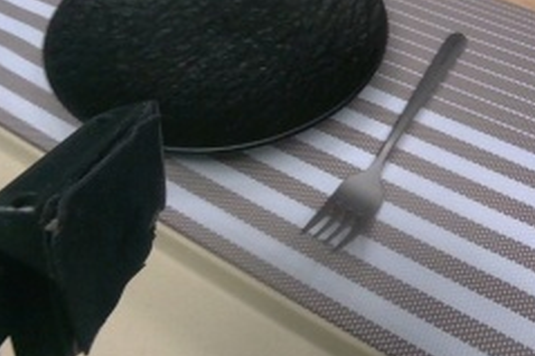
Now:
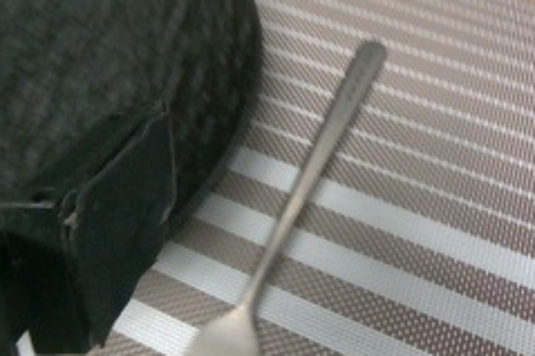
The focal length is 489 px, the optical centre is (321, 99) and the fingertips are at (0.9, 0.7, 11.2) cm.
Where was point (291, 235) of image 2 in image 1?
[402, 136]
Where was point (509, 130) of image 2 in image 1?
out of view
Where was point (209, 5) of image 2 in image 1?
out of view
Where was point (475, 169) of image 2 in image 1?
[529, 114]
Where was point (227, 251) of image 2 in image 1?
[360, 141]
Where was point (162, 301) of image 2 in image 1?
[317, 163]
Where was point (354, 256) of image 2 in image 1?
[446, 154]
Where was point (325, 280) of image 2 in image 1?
[425, 164]
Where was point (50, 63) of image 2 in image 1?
[239, 23]
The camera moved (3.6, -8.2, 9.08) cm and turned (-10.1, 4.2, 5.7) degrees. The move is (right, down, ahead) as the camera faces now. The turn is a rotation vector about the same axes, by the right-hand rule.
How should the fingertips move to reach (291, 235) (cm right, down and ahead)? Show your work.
In image 1: (402, 136)
Lens distortion: small
With the camera's turn undone = (402, 136) rotated by (10.1, -4.2, -5.7) degrees = (365, 43)
Disparity in y = 43 - 235 = -192 px
Pixels from centre = 43 - 99 = -56 px
Depth = (focal length * move down - pixels from centre * move ahead) / disparity = (489 * (-8.2) - (-56) * 9.08) / (-192) = (-4009.8 - (-508.48)) / (-192) = -3501.32 / (-192) = 18.2 cm
Right of the camera = (x - centre x) * depth / focal length = (291 - 321) * 18.2 / 489 = -1.1 cm
Down from the camera = (y - centre y) * depth / focal length = (235 - 99) * 18.2 / 489 = 5.1 cm
Offset = (right, down, depth) - fingertips = (-1.1, 5.1, 18.2) - (0.9, 0.7, 11.2) = (-2.0, 4.4, 7.0) cm
Between the fingers? no
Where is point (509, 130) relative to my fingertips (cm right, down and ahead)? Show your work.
In image 1: out of view, so can't triangulate
Depth by eye ~ 21.1 cm
Right of the camera = (x - centre x) * depth / focal length = (509 - 321) * 21.1 / 489 = 8.1 cm
Down from the camera = (y - centre y) * depth / focal length = (130 - 99) * 21.1 / 489 = 1.3 cm
Offset = (right, down, depth) - fingertips = (8.1, 1.3, 21.1) - (0.9, 0.7, 11.2) = (7.2, 0.6, 9.9) cm
Between the fingers? no
